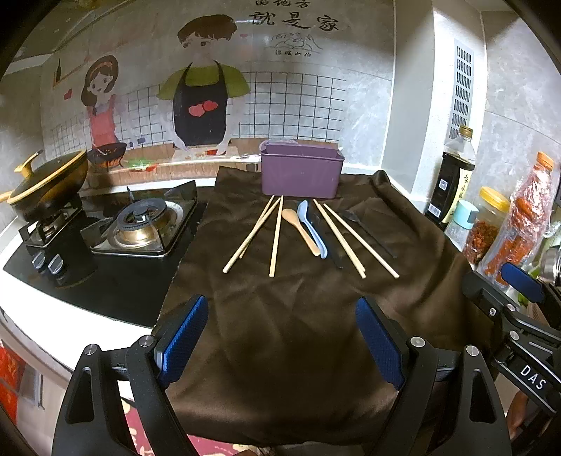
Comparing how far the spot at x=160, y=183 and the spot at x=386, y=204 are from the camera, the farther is the spot at x=160, y=183.
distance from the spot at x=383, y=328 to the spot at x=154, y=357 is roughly 3.7 inches
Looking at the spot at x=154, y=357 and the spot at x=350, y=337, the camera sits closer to the spot at x=154, y=357.
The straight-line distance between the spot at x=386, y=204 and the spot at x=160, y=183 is 25.6 inches.
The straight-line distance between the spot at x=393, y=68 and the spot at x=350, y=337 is 26.7 inches.
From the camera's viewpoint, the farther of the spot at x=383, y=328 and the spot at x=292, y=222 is the spot at x=292, y=222.
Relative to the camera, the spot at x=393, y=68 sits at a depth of 16.4 inches.
